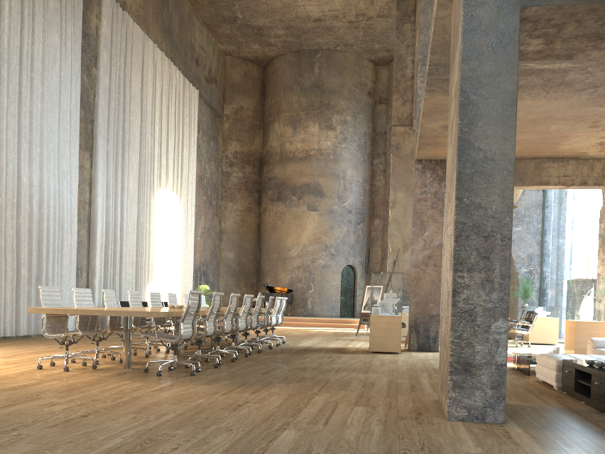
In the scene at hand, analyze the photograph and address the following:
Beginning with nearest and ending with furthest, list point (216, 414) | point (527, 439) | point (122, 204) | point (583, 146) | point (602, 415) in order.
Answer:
point (527, 439)
point (216, 414)
point (602, 415)
point (583, 146)
point (122, 204)

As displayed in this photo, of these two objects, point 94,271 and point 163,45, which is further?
point 163,45

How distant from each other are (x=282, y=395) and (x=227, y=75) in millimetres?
24065

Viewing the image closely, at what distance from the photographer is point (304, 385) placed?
22.0ft

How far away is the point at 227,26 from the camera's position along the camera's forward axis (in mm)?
25639

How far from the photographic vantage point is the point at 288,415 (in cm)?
486

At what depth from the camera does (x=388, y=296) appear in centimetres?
2500

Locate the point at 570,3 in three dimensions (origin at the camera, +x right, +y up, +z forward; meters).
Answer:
(2.06, 1.69, 5.13)

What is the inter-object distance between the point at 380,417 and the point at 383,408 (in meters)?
0.47

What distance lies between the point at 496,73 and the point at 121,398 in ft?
13.7

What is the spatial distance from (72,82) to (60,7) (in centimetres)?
155

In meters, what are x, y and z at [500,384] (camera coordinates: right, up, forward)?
(1.57, -1.24, 4.83)

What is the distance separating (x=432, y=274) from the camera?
12.6 metres

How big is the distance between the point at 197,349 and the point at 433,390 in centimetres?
577

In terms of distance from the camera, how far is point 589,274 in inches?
1219

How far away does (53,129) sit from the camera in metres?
14.1

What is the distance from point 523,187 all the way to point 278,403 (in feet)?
29.1

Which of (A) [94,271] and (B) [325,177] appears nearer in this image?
(A) [94,271]

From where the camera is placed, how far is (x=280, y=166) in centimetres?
2762

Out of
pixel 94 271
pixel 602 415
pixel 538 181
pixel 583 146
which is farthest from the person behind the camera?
pixel 94 271

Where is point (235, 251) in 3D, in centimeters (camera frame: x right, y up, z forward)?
(-297, -111, 2769)

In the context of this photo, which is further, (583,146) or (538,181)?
(538,181)

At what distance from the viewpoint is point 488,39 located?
5194 mm
